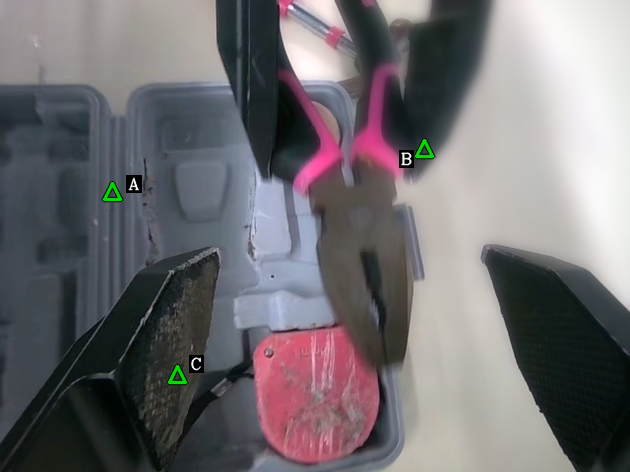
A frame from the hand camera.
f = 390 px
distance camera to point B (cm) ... 12.2
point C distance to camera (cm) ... 7.1
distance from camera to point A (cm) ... 18.4
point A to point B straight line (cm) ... 14.5
